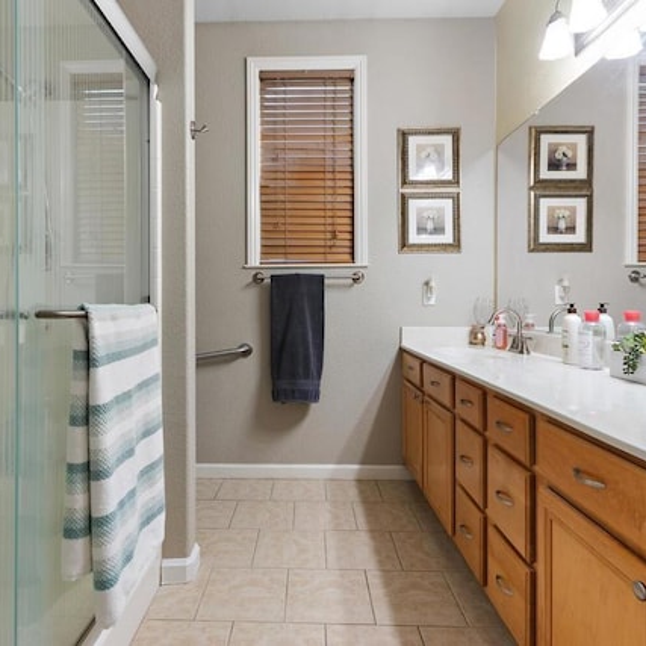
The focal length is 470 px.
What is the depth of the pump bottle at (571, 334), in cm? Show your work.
Endpoints: (572, 303), (568, 364)
Real span ≈ 24.6 cm
Span in the image = √((572 - 568)² + (364 - 303)²) = 61 px
Distance = focal length × real span / span in the image = 470 × 24.6 / 61 = 189.5 cm
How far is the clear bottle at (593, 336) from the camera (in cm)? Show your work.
Endpoints: (593, 309), (591, 369)
Real span ≈ 22.4 cm
Span in the image = √((593 - 591)² + (369 - 309)²) = 60 px
Distance = focal length × real span / span in the image = 470 × 22.4 / 60 = 175.5 cm
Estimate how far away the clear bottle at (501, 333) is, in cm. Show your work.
Endpoints: (501, 313), (501, 350)
Real span ≈ 19.4 cm
Span in the image = 350 - 313 = 37 px
Distance = focal length × real span / span in the image = 470 × 19.4 / 37 = 246.4 cm
